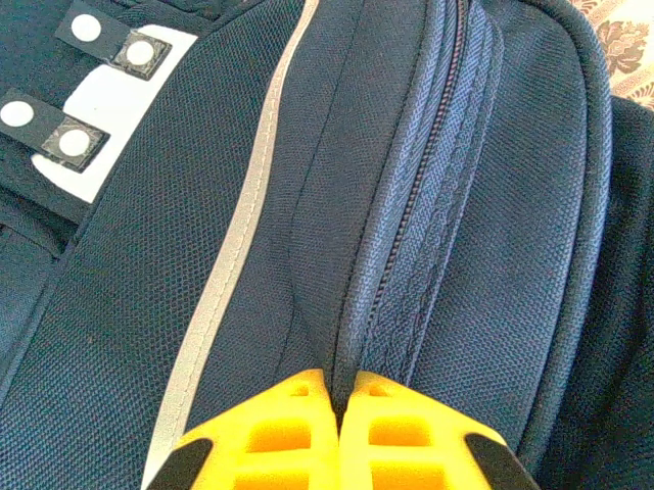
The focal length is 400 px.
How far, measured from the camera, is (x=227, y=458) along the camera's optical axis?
0.192 ft

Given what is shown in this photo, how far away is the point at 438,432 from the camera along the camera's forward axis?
0.211 ft

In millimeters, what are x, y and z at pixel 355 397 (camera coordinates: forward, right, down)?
(77, 5, 29)

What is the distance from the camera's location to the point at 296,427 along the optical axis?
0.070m

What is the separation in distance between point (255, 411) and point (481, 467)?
0.126ft

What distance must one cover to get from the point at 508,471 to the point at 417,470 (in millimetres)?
13

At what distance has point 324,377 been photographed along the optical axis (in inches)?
3.35

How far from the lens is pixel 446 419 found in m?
0.068

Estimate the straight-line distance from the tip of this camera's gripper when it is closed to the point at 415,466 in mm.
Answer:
37

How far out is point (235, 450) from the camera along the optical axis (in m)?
0.061

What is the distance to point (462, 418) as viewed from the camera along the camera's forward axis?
2.69 inches

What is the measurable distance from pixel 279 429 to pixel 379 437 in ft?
0.059

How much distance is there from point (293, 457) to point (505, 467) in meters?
0.030

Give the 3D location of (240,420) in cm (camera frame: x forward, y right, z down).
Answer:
(6.9, -1.6, 3.0)

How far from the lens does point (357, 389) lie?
81mm

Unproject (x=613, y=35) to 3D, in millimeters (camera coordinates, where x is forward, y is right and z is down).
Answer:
(468, 336, -250)

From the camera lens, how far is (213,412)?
0.371 ft
